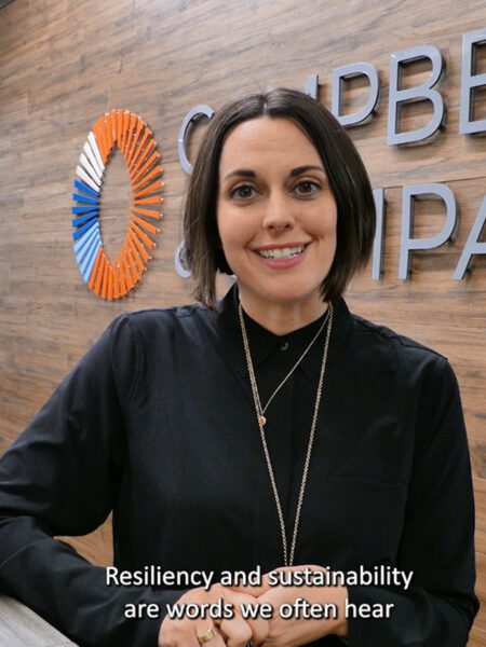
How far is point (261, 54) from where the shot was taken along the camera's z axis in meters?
2.84

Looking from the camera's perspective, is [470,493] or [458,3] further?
[458,3]

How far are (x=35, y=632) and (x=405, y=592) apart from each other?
1.83ft

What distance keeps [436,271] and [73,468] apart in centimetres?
133

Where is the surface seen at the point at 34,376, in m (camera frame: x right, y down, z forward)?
(-1.15, 0.29, 4.29)

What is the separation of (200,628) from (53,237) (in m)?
3.40

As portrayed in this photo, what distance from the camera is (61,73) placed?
409 centimetres

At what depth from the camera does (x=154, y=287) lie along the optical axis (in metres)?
3.38

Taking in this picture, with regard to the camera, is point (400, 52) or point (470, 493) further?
point (400, 52)

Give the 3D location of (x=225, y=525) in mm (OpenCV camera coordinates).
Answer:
(-27, 310, 1198)

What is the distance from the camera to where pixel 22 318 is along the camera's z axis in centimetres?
447

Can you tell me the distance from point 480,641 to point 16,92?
3779 millimetres

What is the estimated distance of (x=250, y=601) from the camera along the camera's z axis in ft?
3.51

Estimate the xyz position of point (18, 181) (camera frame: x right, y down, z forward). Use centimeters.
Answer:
(-130, -82, 452)

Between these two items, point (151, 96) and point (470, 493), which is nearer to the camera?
point (470, 493)

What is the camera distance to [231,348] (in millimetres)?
1340

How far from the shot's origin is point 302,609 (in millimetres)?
1086

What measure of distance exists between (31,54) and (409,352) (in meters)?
3.71

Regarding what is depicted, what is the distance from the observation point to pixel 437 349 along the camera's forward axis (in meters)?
2.24

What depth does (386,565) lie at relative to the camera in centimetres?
124

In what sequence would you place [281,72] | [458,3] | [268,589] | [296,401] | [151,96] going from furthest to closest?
[151,96] → [281,72] → [458,3] → [296,401] → [268,589]

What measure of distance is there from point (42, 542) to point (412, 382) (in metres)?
0.63

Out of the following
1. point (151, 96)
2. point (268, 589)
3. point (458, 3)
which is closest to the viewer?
point (268, 589)
